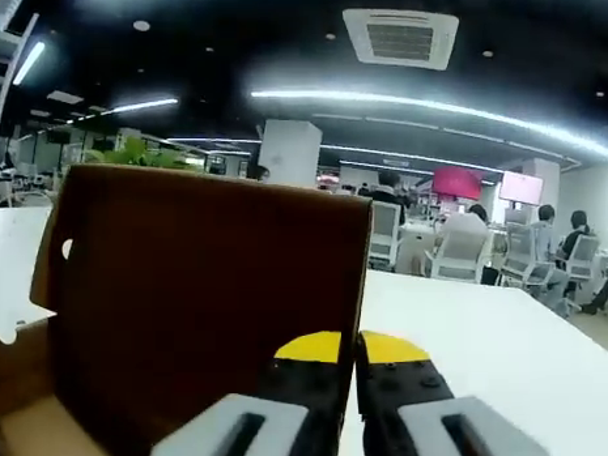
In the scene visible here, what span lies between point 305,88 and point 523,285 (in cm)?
369.5

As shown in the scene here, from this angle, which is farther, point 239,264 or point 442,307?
point 442,307

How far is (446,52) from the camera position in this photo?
192.9 cm

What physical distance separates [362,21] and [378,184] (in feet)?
5.192

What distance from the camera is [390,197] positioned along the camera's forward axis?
2.496m

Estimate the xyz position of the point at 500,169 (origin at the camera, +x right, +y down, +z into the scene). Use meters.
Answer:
(3.518, -1.035, 3.978)

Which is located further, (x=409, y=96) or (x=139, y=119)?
(x=139, y=119)

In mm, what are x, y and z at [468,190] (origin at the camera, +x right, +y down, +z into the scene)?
(1973, -442, 2871)

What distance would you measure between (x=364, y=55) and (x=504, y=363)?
9.447 feet

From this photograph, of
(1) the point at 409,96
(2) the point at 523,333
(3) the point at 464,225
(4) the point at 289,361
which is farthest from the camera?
(1) the point at 409,96

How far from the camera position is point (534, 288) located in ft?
7.244

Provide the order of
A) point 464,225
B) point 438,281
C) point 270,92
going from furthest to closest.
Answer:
point 270,92
point 464,225
point 438,281

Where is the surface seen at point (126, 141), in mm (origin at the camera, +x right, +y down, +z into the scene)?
(-435, -193, 537)

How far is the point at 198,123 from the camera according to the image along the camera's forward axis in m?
4.837

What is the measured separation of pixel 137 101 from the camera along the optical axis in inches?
159.49

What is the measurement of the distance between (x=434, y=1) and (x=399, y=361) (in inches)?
94.62

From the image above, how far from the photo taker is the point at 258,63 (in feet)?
9.724

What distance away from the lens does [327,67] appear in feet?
9.346

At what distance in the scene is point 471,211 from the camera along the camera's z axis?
2.586 metres

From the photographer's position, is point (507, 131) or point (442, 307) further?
point (507, 131)

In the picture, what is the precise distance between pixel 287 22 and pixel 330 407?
2.856m

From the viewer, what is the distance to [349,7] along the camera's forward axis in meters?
1.730

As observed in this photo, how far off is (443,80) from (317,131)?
2778mm
